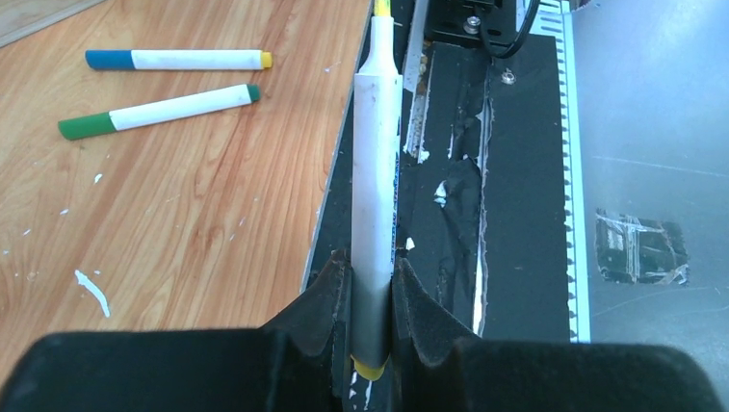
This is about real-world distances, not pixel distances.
Query: Point column 429, row 191 is how far from point column 319, row 100? No need to be exact. Spell it out.
Result: four inches
Query: nearer the camera? point column 504, row 258 or point column 319, row 100
Result: point column 504, row 258
Query: Please estimate how far point column 504, row 258 lies from point column 127, row 210. No need to be exact. Spell it out.
Result: nine inches
